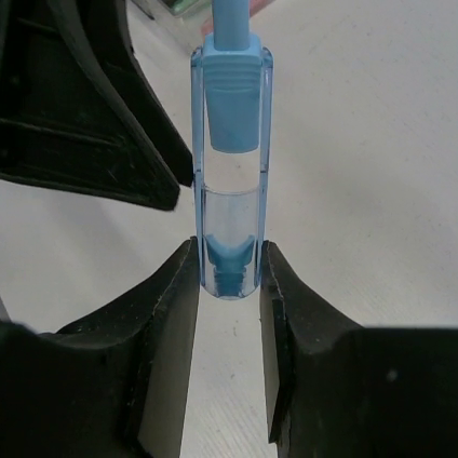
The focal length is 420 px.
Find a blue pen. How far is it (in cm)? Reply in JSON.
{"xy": [230, 66], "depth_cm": 12.8}
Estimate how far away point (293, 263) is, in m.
0.355
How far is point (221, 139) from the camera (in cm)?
13.3
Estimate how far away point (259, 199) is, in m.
0.138
